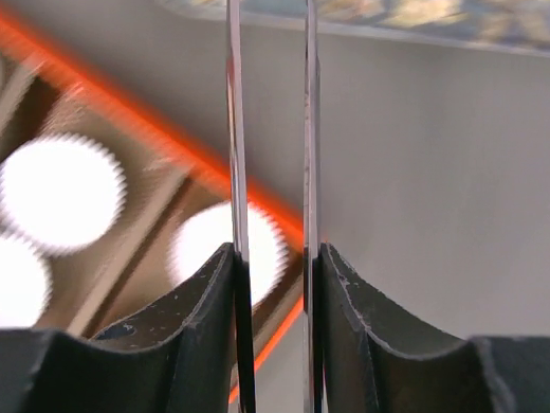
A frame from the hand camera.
Input: Estimate the distance that separates the spot at pixel (545, 294) and the spot at pixel (292, 221). I need it in inches. Answer in JSON.
Output: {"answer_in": 8.3}
Input: How far into the scene is the spot at pixel (376, 342), counting from the camera? I need it in inches. Answer in JSON.
Output: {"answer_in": 2.6}
Input: What's the z-distance of the spot at pixel (227, 89) from the camera? I need it in inches. Answer in JSON.
Output: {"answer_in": 11.0}
